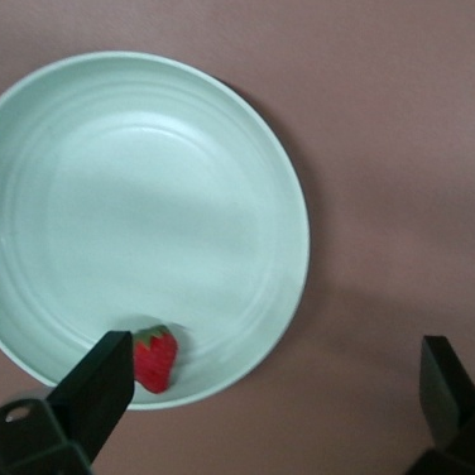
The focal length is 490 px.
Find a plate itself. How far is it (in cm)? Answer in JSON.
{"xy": [125, 197], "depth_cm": 28.6}
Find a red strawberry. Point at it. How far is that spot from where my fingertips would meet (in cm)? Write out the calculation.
Where the fingertips would meet: pixel (277, 362), depth ≈ 16.4 cm
Red strawberry: pixel (154, 342), depth ≈ 27.3 cm
Forward = object depth − fingertip depth = 27.3 − 16.4 = 10.9 cm
Right of the fingertips ≈ -7.6 cm
Down from the fingertips ≈ 3.1 cm
Total distance = √(forward² + right² + down²) = √(10.9² + (-7.6)² + 3.1²) = 13.6 cm
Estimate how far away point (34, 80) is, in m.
0.256
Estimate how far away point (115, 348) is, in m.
0.137
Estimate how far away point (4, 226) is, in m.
0.285
